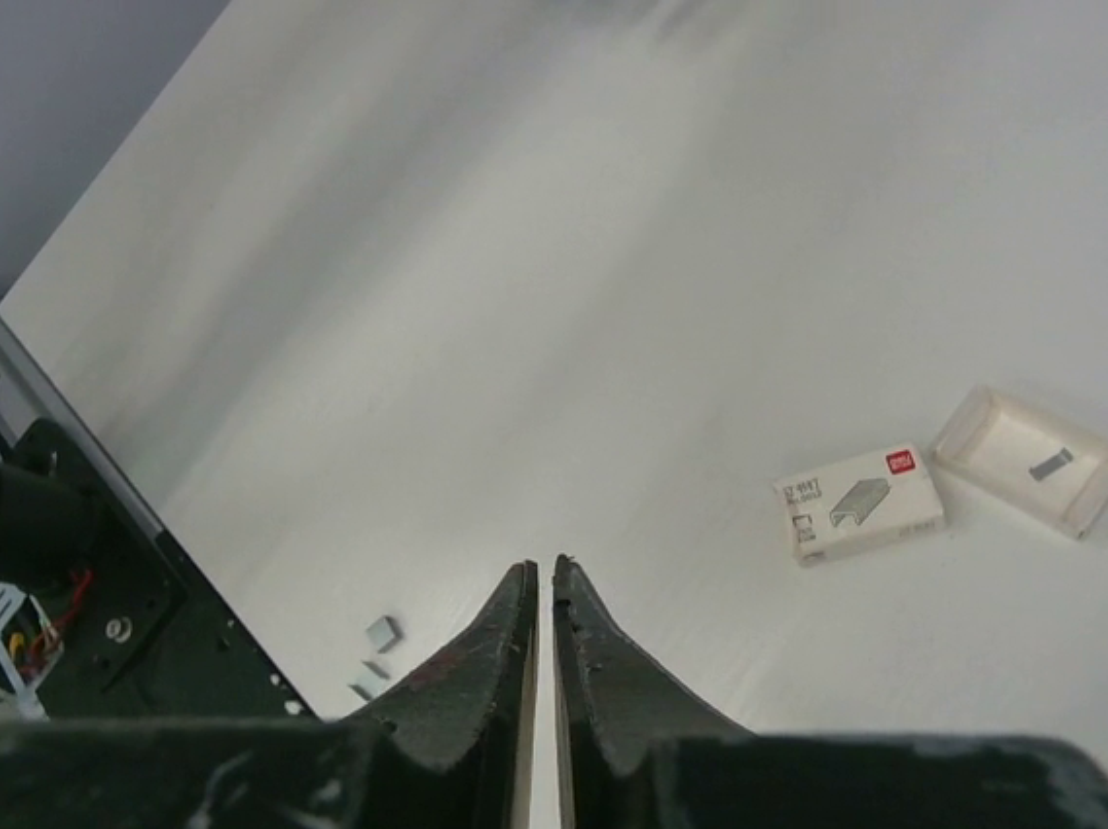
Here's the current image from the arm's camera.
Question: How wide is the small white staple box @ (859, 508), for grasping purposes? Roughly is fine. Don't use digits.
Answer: three centimetres

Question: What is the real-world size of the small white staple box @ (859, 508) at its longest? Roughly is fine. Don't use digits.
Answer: five centimetres

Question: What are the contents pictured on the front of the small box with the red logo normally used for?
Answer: Fastening sheets of paper together

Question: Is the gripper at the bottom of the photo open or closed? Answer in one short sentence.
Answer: The gripper is almost closed, with only a narrow gap between its fingertips.

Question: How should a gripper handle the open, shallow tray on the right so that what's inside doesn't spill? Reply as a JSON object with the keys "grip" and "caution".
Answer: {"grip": "hold gently by the side walls", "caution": "keep it level and don't squeeze hard, as the thin walls could bend"}

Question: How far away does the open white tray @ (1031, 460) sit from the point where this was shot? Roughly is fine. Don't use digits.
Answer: twenty-six centimetres

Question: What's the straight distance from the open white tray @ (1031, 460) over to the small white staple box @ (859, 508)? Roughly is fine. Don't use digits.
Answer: six centimetres

